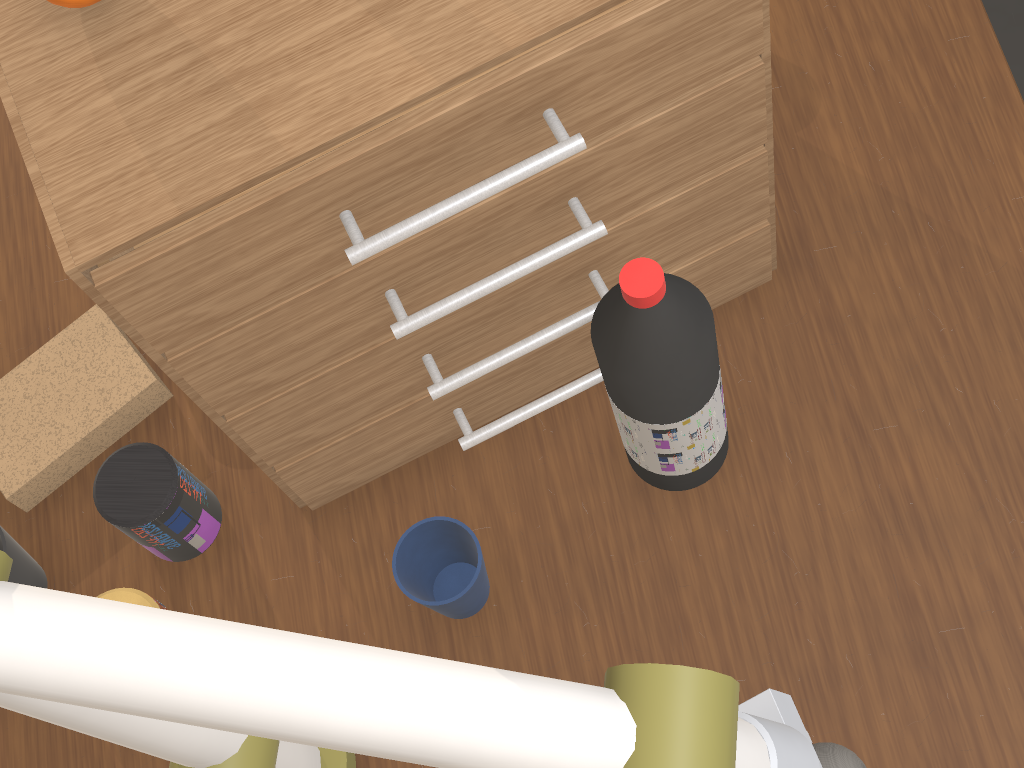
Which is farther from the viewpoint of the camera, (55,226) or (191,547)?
(191,547)

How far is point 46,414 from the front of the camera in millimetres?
1325

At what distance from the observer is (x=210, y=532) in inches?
50.19

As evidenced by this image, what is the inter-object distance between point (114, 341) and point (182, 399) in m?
0.081

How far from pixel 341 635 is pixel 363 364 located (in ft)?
0.878

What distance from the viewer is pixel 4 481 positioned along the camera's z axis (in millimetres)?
1306

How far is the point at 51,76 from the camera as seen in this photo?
937 millimetres

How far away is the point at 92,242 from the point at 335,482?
417 mm

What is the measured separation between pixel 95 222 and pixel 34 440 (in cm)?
48.8

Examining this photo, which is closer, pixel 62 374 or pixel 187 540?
pixel 187 540

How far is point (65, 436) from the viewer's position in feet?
4.305

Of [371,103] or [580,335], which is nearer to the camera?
[371,103]

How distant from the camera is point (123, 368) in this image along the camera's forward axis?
4.360 feet

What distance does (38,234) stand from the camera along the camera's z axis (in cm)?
145.4

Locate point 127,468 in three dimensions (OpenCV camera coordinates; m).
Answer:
(-0.317, 0.070, 1.210)

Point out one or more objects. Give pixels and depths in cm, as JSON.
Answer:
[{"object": "cup", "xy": [442, 567], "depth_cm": 123.7}, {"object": "box", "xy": [71, 405], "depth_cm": 132.4}]

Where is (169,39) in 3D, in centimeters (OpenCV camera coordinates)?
(-21.8, -21.9, 93.1)

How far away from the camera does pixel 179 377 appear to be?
1027mm
